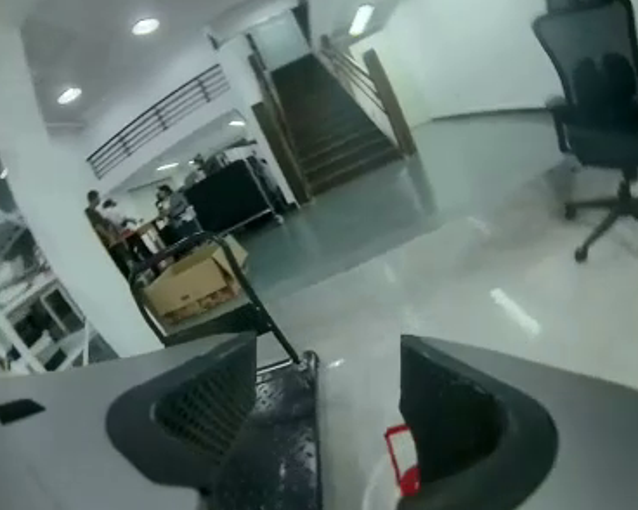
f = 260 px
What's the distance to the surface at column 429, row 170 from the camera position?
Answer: Looks like 205.8 centimeters.
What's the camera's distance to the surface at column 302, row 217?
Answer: It's about 256.1 centimeters away.
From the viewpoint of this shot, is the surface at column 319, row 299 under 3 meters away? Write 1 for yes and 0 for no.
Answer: 1
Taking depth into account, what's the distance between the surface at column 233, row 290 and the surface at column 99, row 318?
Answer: About 83.6 centimeters apart.
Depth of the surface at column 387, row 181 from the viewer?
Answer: Looks like 231.2 centimeters.
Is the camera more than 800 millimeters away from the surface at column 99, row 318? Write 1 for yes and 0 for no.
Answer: 1
